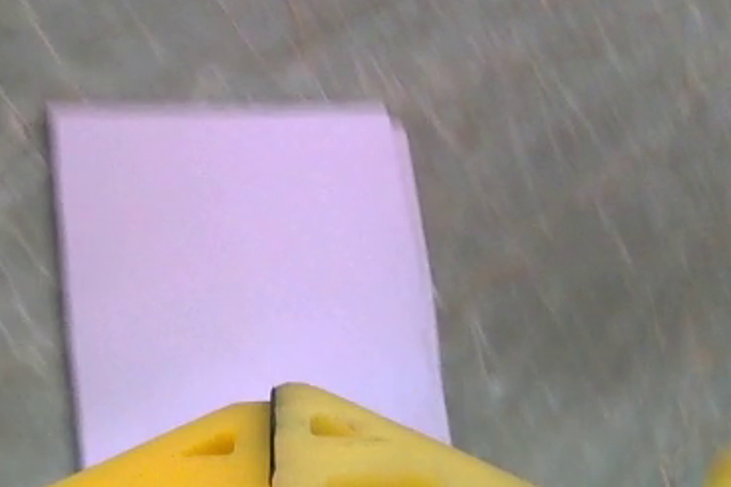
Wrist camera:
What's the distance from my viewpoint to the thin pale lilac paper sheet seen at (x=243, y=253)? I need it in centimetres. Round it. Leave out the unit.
18
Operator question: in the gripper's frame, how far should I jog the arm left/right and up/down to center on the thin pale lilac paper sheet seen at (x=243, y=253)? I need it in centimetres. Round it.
1 left; 3 down
